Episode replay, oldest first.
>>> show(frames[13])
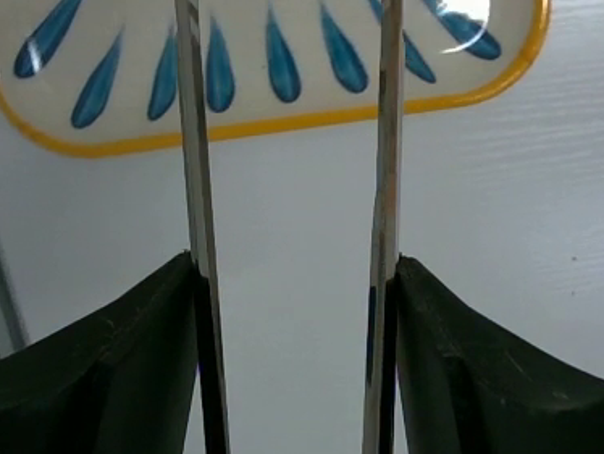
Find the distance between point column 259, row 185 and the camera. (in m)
0.326
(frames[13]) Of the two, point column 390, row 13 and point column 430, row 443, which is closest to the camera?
point column 430, row 443
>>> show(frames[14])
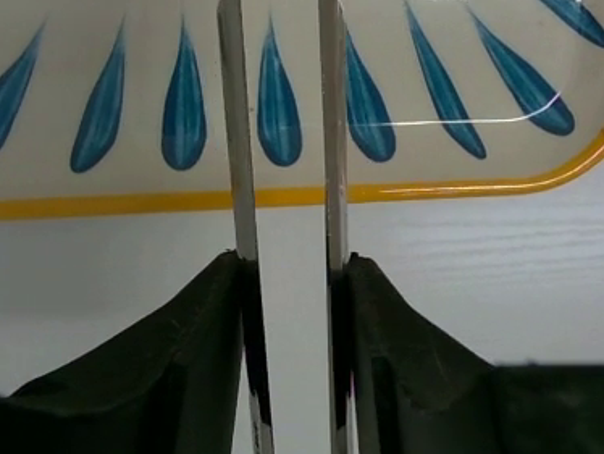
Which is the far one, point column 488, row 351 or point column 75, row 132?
point column 488, row 351
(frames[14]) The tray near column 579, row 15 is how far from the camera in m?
0.210
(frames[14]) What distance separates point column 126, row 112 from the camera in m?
0.207
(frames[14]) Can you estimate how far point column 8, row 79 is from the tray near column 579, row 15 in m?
0.190
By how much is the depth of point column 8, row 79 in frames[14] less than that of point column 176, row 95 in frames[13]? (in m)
0.110
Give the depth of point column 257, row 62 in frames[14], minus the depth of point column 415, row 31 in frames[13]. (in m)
-0.092
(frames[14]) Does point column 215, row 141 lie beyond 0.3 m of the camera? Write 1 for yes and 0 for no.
0
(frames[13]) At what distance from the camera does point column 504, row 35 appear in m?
0.295
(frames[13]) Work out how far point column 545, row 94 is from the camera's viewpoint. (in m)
0.309
